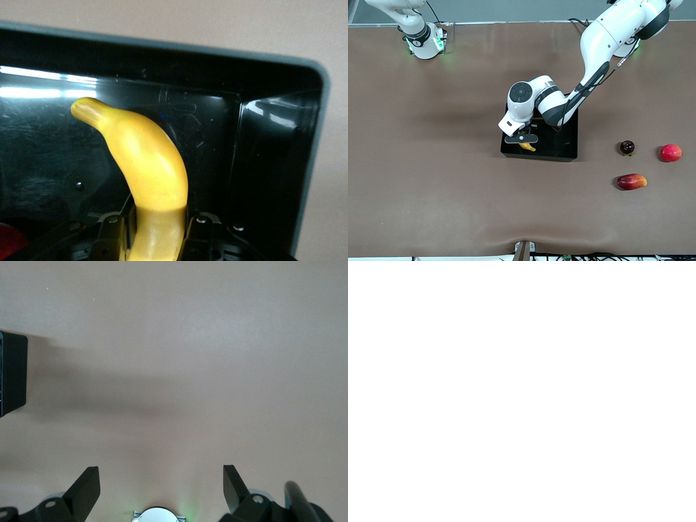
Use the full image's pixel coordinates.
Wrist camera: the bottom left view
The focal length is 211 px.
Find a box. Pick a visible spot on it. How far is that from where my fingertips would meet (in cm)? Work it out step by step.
Where the fingertips would meet: pixel (161, 469), depth ≈ 16.4 cm
Box: pixel (12, 372), depth ≈ 58.9 cm
Ahead = object depth - fingertip depth = 58.9 - 16.4 = 42.5 cm
Right of the fingertips ≈ -45.0 cm
Down from the fingertips ≈ -11.5 cm
Distance = √(ahead² + right² + down²) = √(42.5² + (-45.0)² + (-11.5)²) = 63.0 cm
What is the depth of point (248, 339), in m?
0.61
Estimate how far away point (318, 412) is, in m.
0.65
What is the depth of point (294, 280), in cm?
57.6
